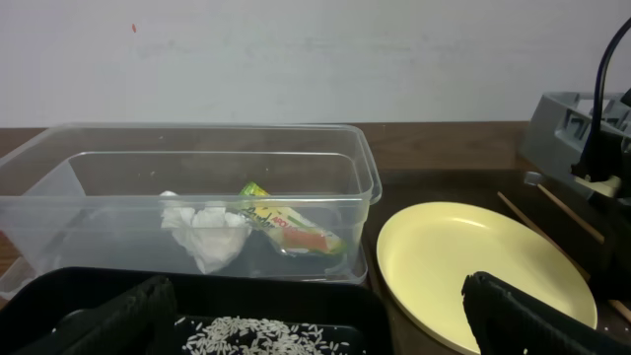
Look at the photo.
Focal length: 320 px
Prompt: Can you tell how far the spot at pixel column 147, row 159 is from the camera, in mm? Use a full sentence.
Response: The spot at pixel column 147, row 159 has a depth from the camera of 355 mm.

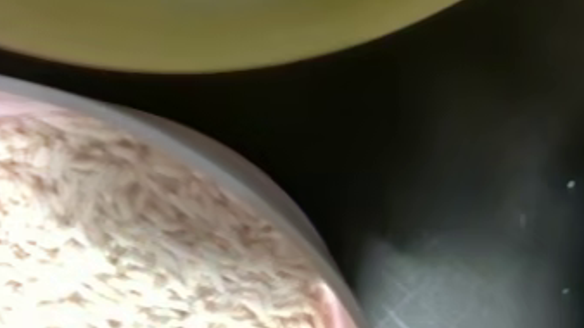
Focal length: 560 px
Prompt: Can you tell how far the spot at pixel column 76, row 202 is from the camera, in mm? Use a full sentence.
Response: The spot at pixel column 76, row 202 has a depth from the camera of 116 mm.

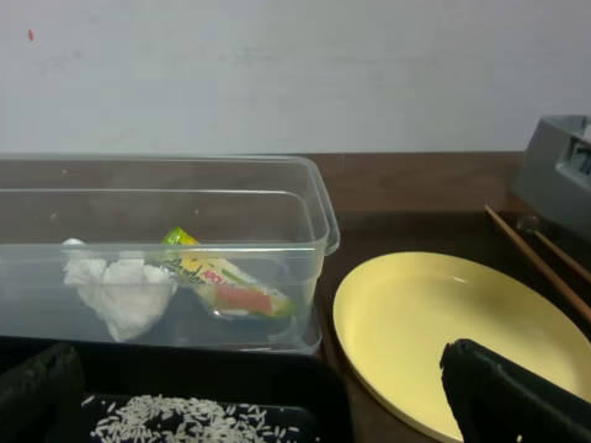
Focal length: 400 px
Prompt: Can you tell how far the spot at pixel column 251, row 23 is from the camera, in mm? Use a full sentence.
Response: The spot at pixel column 251, row 23 has a depth from the camera of 518 mm.

